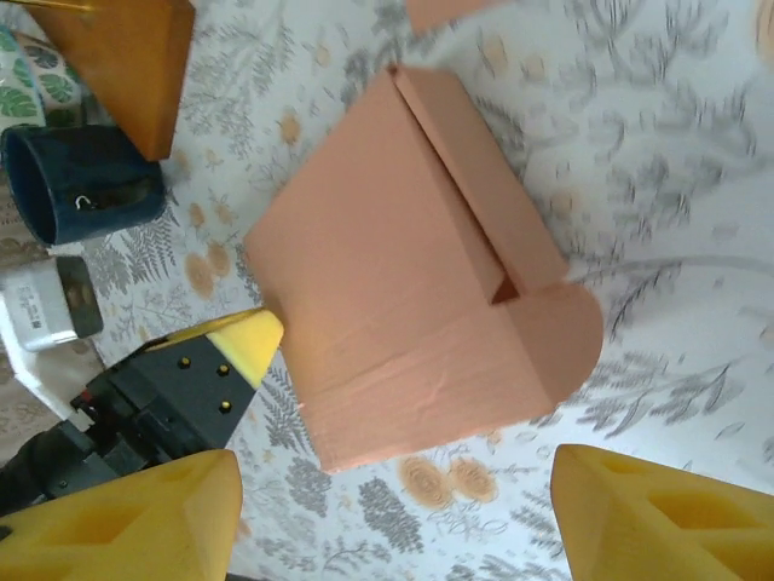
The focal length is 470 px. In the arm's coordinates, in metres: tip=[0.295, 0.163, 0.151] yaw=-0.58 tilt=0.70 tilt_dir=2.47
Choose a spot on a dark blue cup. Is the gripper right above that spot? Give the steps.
Dark blue cup: pixel (81, 182)
Spot straight below the gripper: (578, 305)
Error right in the image ≈ -0.340 m
Error up in the image ≈ 0.020 m
Image right, in the arm's axes = (cos(yaw), sin(yaw)) = (cos(-0.58), sin(-0.58)) = (0.836, -0.548)
Image up, in the arm's axes = (-sin(yaw), cos(yaw)) = (0.548, 0.836)
Move = error right · image right + error up · image up = -0.340 · (0.836, -0.548) + 0.020 · (0.548, 0.836) = (-0.273, 0.203) m
Goal = tip + move = (0.295, 0.163) + (-0.273, 0.203) = (0.022, 0.366) m
Distance to move = √((-0.273)² + 0.203²) = 0.340 m
Lined up (within 0.02 m)? 0.340 ≥ 0.02, so no
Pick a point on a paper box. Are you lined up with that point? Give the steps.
Paper box: pixel (406, 263)
Spot straight below the gripper: (578, 305)
Error right in the image ≈ -0.061 m
Error up in the image ≈ 0.009 m
Image right, in the arm's axes = (cos(yaw), sin(yaw)) = (cos(-0.58), sin(-0.58)) = (0.836, -0.548)
Image up, in the arm's axes = (-sin(yaw), cos(yaw)) = (0.548, 0.836)
Move = error right · image right + error up · image up = -0.061 · (0.836, -0.548) + 0.009 · (0.548, 0.836) = (-0.046, 0.041) m
Goal = tip + move = (0.295, 0.163) + (-0.046, 0.041) = (0.249, 0.204) m
Distance to move = √((-0.046)² + 0.041²) = 0.062 m
Lined up (within 0.02 m)? 0.062 ≥ 0.02, so no
